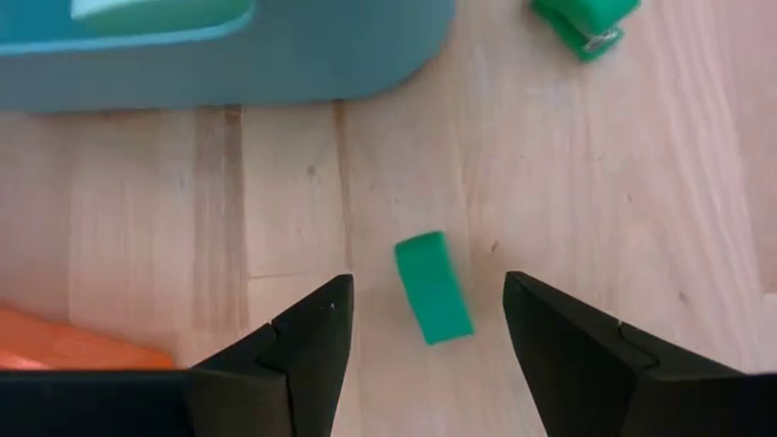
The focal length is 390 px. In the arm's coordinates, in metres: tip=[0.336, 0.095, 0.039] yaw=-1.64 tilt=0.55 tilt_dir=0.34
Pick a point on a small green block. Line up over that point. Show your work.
Small green block: pixel (434, 289)
Spot straight below the gripper: (437, 285)
Offset right in the image ≈ -0.001 m
Offset up in the image ≈ -0.001 m
Image right, in the arm's axes = (cos(yaw), sin(yaw)) = (cos(-1.64), sin(-1.64)) = (-0.069, -0.998)
Image up, in the arm's axes = (-sin(yaw), cos(yaw)) = (0.998, -0.069)
Move = offset right × image right + offset up × image up = -0.001 × (-0.069, -0.998) + (-0.001) × (0.998, -0.069) = (-0.001, 0.001) m
New position = tip + move = (0.336, 0.095) + (-0.001, 0.001) = (0.335, 0.096) m
Distance to move = √((-0.001)² + 0.001²) = 0.001 m
Lined up before the move (within 0.02 m)? 0.001 < 0.02, so yes
